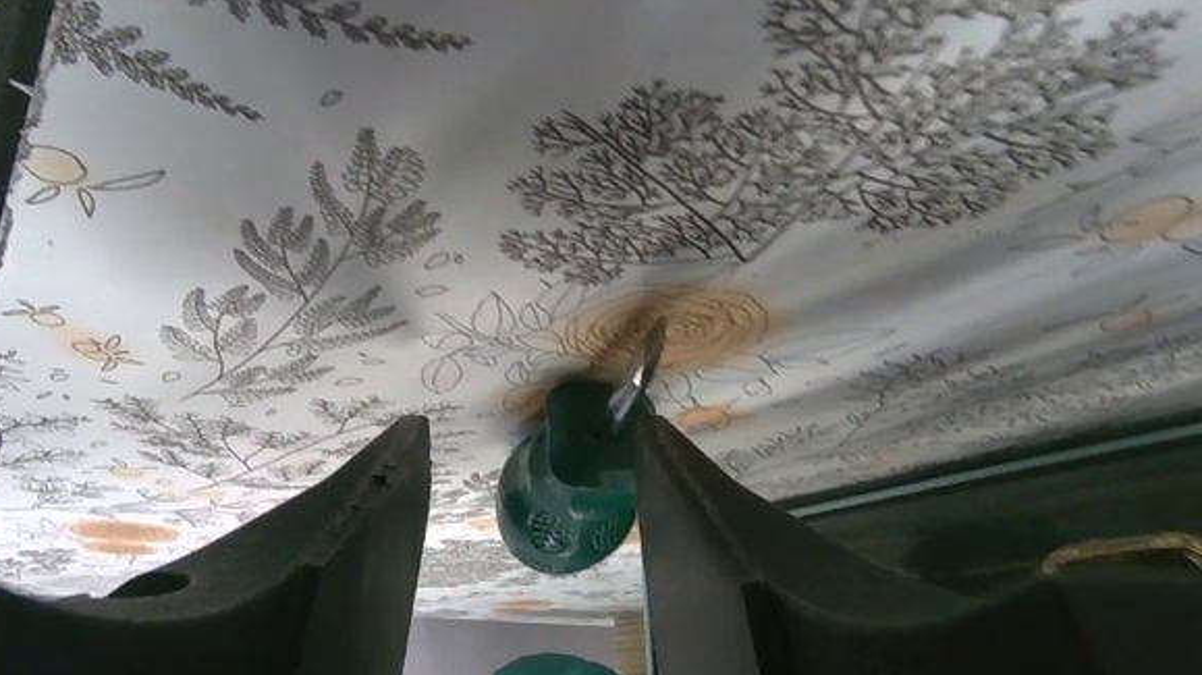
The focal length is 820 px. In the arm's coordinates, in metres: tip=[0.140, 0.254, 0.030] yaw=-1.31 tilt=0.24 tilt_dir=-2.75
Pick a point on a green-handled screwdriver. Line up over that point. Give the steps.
Green-handled screwdriver: pixel (569, 491)
Spot straight below the gripper: (528, 338)
Offset right in the picture ≈ 0.008 m
Offset up in the picture ≈ -0.025 m
Picture right, in the arm's axes = (cos(yaw), sin(yaw)) = (cos(-1.31), sin(-1.31)) = (0.258, -0.966)
Picture up, in the arm's axes = (-sin(yaw), cos(yaw)) = (0.966, 0.258)
Move = offset right × picture right + offset up × picture up = 0.008 × (0.258, -0.966) + (-0.025) × (0.966, 0.258) = (-0.022, -0.014) m
New position = tip + move = (0.140, 0.254) + (-0.022, -0.014) = (0.118, 0.240) m
Length of the move = √((-0.022)² + (-0.014)²) = 0.026 m
Already lined up (within 0.02 m)? 0.026 ≥ 0.02, so no
